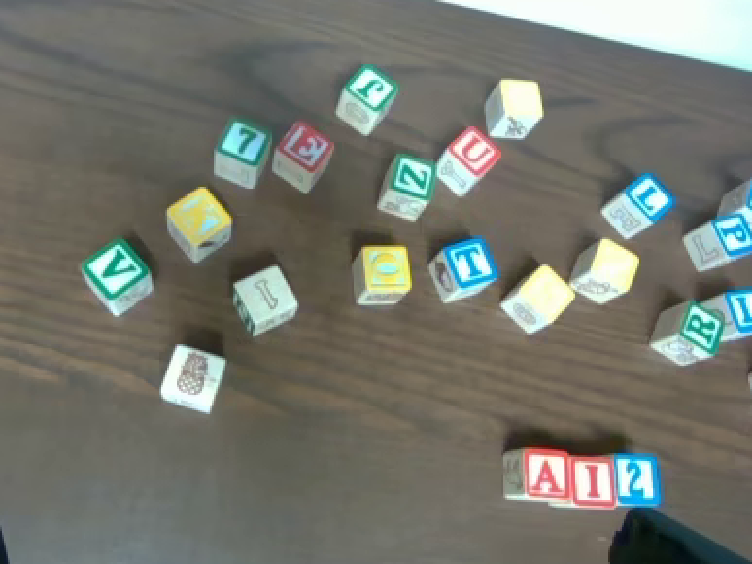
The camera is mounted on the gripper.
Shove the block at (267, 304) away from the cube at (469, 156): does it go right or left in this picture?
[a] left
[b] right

a

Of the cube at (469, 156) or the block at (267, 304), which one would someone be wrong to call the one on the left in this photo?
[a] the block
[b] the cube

b

